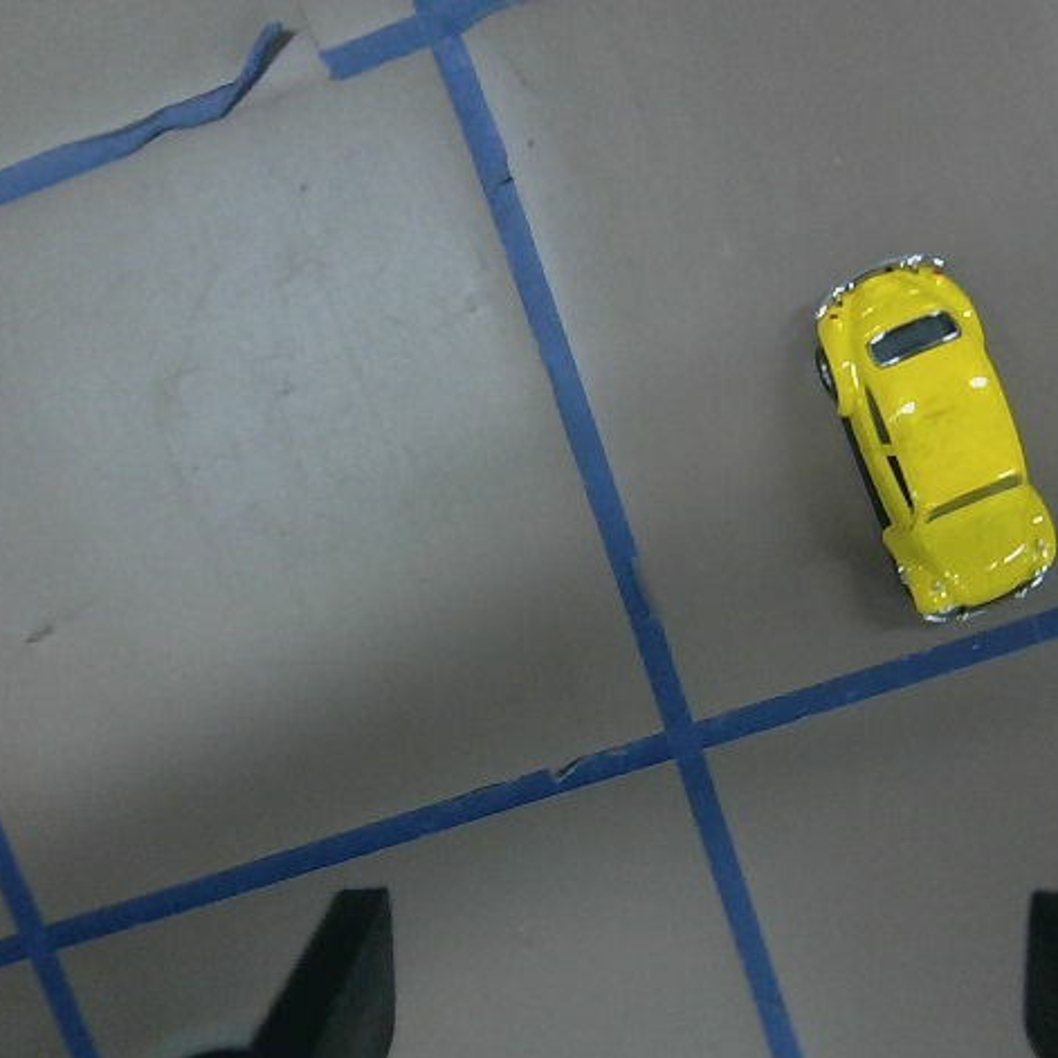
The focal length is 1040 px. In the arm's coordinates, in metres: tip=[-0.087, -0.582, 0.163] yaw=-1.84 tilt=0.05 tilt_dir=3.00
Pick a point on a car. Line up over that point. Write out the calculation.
Car: at (906, 365)
Spot straight below the gripper: (655, 644)
Offset right in the image ≈ 0.072 m
Offset up in the image ≈ 0.085 m
Image right, in the arm's axes = (cos(yaw), sin(yaw)) = (cos(-1.84), sin(-1.84)) = (-0.266, -0.964)
Image up, in the arm's axes = (-sin(yaw), cos(yaw)) = (0.964, -0.266)
Move = offset right · image right + offset up · image up = 0.072 · (-0.266, -0.964) + 0.085 · (0.964, -0.266) = (0.063, -0.092) m
Target = tip + move = (-0.087, -0.582) + (0.063, -0.092) = (-0.024, -0.674) m
Distance to move = √(0.063² + (-0.092)²) = 0.112 m
Lined up to begin with (within 0.02 m)? 0.112 ≥ 0.02, so no
